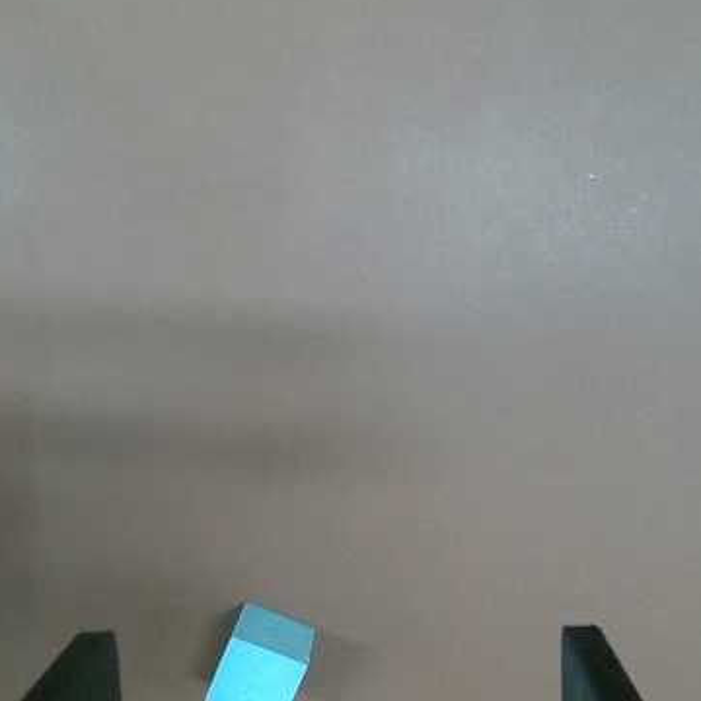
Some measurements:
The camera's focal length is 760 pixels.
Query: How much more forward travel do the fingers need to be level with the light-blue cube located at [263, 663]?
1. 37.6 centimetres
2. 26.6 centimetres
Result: 1
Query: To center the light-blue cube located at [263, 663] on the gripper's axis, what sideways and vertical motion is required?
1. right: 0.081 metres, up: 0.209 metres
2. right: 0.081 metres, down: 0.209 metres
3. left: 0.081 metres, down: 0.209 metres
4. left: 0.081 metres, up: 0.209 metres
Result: 3
